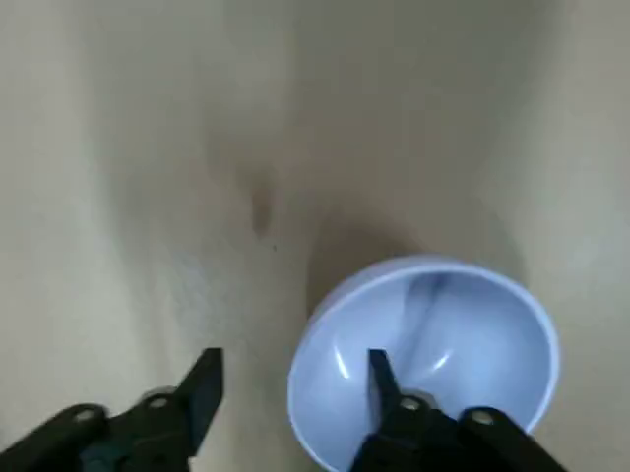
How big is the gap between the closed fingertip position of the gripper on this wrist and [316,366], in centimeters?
7.8

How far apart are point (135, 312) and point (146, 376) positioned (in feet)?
0.157

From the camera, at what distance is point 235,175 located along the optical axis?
0.712ft

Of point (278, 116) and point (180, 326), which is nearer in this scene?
point (278, 116)

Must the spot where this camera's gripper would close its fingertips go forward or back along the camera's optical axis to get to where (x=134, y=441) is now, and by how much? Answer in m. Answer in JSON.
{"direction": "back", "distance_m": 0.074}

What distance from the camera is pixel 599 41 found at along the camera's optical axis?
0.685ft

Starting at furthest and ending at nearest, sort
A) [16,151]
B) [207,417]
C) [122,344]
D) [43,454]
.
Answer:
[122,344], [16,151], [207,417], [43,454]

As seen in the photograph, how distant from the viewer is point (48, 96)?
198 millimetres

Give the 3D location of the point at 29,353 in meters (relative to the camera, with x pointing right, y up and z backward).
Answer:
(-0.184, -0.072, -0.242)

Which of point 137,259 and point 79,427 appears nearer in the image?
point 79,427

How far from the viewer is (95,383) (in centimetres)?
25.2

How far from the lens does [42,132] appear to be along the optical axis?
0.666 feet

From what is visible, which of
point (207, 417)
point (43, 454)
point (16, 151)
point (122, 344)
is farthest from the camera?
point (122, 344)

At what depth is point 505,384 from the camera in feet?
0.737

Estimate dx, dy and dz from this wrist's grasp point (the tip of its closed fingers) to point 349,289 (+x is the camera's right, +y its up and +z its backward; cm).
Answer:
(2.5, 2.7, -3.4)

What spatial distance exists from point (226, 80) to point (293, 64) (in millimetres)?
36

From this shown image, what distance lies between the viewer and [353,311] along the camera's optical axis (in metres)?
0.234

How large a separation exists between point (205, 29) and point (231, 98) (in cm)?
3.6

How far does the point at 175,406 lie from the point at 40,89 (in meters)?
0.187

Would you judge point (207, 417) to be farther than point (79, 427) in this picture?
Yes

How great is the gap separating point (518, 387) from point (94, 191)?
0.872 feet

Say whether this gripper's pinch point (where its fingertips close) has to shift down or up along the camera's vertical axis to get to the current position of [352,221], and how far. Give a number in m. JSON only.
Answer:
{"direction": "up", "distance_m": 0.062}

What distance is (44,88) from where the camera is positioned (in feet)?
0.644

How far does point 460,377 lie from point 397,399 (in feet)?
0.528

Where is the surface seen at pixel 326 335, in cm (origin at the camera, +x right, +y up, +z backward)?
(0.6, -5.7, -23.1)

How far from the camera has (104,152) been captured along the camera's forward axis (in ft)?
0.683

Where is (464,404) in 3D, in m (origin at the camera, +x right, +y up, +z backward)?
(0.094, -0.104, -0.242)
